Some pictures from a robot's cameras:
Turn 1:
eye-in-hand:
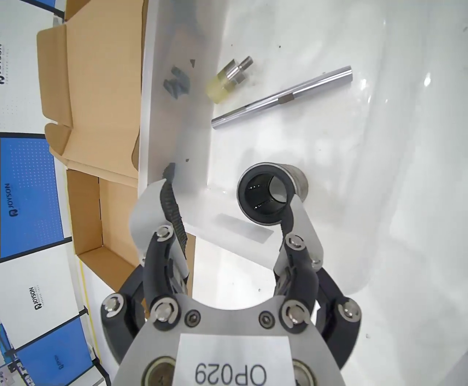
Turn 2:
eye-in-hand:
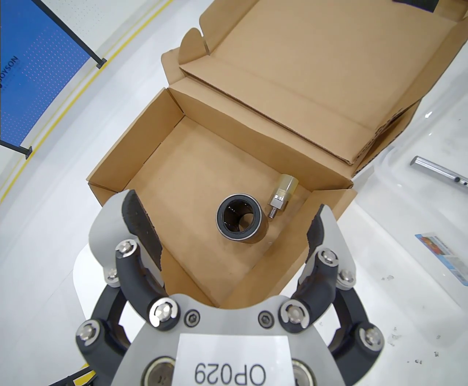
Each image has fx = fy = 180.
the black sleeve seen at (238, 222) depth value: 24.6 cm.
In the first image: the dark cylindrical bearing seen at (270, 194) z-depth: 19.8 cm.
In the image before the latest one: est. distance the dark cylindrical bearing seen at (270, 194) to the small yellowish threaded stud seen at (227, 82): 13.7 cm.
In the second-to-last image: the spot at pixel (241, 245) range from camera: 15.0 cm.
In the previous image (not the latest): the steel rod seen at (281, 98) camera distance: 17.9 cm.
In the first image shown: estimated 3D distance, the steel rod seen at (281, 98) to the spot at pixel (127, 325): 21.2 cm.
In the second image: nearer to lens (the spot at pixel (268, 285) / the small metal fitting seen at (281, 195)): The spot at pixel (268, 285).
